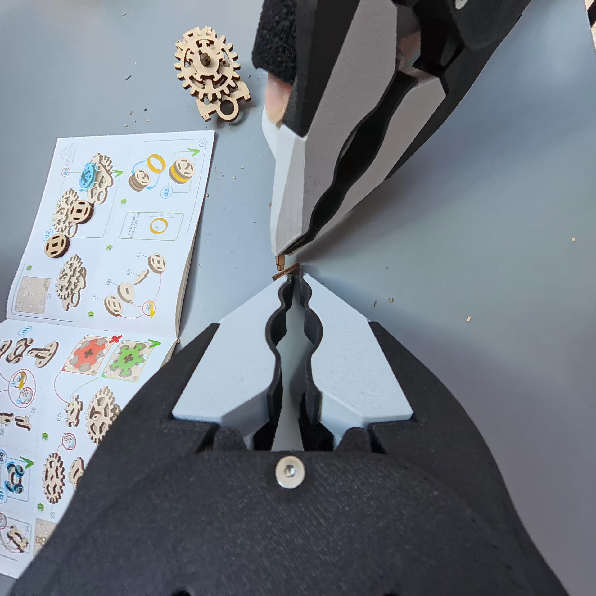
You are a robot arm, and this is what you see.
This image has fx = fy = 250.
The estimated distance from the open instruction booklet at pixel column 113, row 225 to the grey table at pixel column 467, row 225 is 9 inches.
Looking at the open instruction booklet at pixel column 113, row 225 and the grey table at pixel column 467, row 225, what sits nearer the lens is the grey table.
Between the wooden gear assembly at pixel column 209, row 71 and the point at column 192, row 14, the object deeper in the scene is the point at column 192, row 14.
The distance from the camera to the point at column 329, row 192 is 5 inches.
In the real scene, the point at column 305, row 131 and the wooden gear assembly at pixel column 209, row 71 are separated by 5 inches, point to point.
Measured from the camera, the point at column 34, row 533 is 6 inches away.
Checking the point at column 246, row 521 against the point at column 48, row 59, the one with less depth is the point at column 246, row 521.
